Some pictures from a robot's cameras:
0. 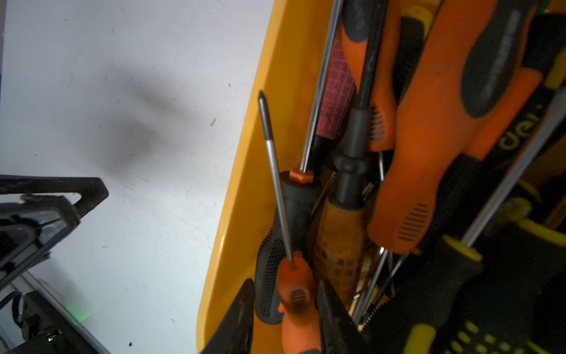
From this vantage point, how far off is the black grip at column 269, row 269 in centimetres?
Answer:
About 10.0 cm.
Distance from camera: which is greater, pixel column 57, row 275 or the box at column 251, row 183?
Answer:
Pixel column 57, row 275.
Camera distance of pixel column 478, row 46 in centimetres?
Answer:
About 6.5 cm.
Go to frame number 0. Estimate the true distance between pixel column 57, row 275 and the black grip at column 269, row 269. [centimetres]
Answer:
About 35.8 cm.
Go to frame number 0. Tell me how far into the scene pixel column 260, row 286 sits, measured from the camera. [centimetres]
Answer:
About 10.2 cm.
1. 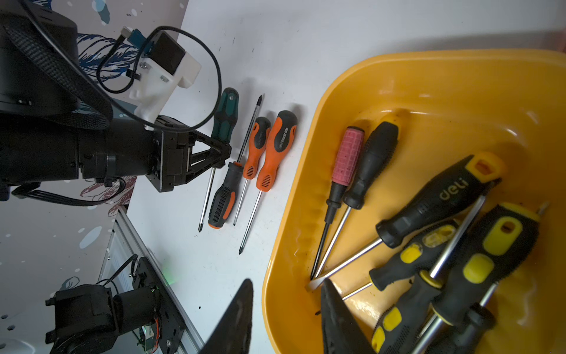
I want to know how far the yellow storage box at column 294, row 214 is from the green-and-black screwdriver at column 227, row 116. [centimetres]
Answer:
About 16.5 cm.
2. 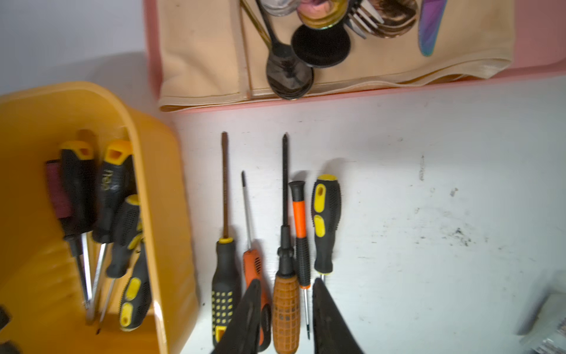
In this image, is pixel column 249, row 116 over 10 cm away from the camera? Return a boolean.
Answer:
True
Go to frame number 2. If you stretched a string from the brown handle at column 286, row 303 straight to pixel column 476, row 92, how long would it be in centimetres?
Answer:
About 24.1 cm.
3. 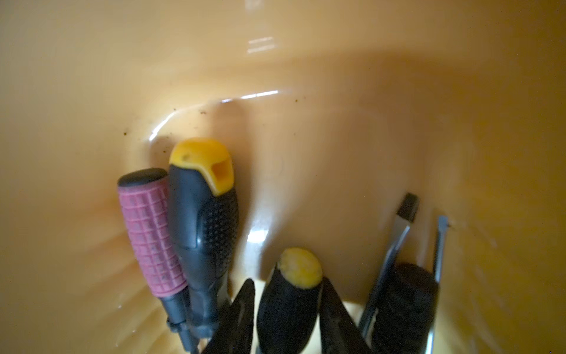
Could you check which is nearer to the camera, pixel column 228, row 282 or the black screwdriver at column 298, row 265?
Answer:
The black screwdriver at column 298, row 265.
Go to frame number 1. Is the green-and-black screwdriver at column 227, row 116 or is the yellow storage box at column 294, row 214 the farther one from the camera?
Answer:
The green-and-black screwdriver.
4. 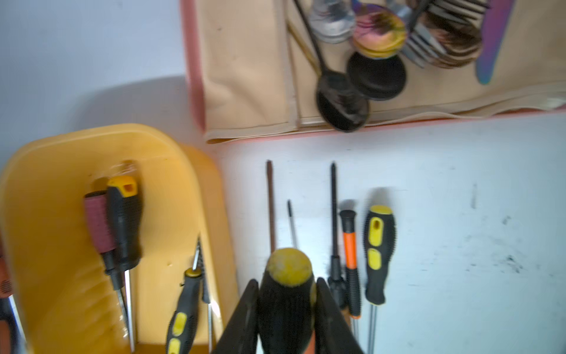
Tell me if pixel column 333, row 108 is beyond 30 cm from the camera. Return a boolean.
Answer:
False
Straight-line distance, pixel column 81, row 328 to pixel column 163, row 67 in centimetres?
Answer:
About 24.2 cm.
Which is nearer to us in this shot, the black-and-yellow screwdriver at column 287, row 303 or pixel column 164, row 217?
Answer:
The black-and-yellow screwdriver at column 287, row 303.
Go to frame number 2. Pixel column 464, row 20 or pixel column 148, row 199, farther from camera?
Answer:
Pixel column 464, row 20.
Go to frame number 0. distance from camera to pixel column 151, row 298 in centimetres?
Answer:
About 20.7 cm.
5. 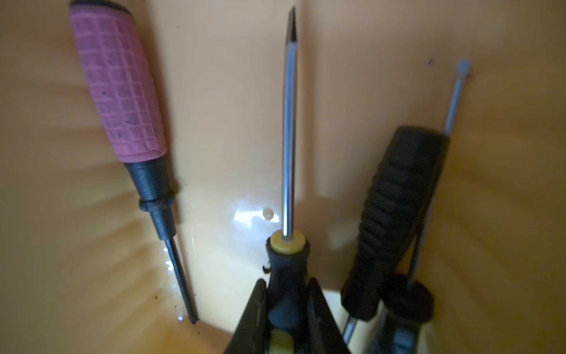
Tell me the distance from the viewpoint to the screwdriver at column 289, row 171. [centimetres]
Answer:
About 7.4 cm.
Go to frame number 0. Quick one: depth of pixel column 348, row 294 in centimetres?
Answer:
About 9.4 cm.
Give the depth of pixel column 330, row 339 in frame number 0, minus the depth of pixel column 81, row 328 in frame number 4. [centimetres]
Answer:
-11.4 cm.
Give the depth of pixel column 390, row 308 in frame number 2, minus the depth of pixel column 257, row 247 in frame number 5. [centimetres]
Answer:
8.6 cm.
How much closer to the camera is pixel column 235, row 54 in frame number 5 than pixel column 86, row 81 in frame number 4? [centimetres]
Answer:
12.5 cm.
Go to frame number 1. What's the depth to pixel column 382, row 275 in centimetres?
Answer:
About 16.9 cm.
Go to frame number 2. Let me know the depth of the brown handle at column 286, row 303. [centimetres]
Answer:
About 17.6 cm.
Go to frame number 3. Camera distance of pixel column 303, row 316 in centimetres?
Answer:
About 8.0 cm.
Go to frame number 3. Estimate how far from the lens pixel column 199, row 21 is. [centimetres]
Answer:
About 5.8 cm.
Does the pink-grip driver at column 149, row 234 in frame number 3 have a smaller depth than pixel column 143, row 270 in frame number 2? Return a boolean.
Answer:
True
